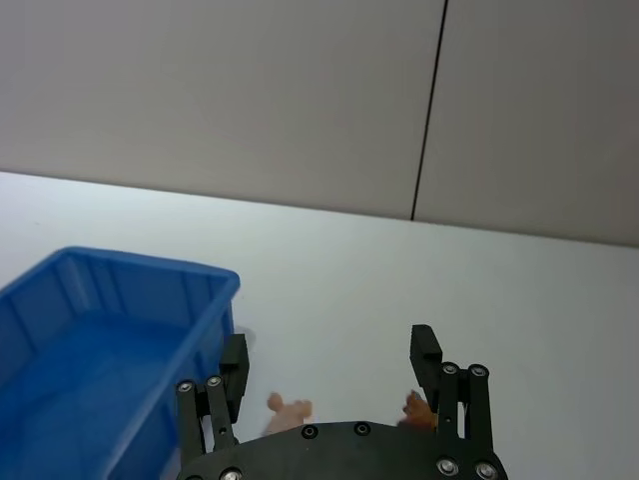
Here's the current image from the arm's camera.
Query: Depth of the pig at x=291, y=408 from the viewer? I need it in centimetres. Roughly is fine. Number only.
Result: 26
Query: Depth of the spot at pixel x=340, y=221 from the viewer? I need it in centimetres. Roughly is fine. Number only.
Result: 56
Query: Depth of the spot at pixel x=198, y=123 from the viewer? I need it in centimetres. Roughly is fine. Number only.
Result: 57
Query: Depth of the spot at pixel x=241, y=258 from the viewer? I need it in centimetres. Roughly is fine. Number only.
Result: 48
